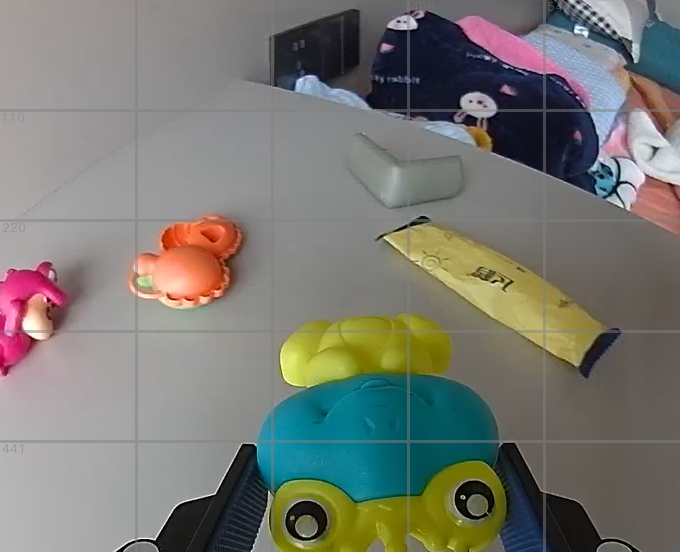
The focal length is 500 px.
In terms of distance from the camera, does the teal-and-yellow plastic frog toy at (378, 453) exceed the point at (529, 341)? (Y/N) N
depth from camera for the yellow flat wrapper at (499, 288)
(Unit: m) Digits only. 0.258
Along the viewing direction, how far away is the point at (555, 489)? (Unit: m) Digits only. 0.195
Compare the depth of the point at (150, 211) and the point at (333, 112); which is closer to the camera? point at (150, 211)
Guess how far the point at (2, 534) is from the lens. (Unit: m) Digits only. 0.171
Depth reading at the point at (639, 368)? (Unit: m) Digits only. 0.245
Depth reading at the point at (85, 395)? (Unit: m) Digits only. 0.228
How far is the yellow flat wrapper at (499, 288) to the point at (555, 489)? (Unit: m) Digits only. 0.110
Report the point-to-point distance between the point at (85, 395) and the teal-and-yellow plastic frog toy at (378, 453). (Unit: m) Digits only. 0.194
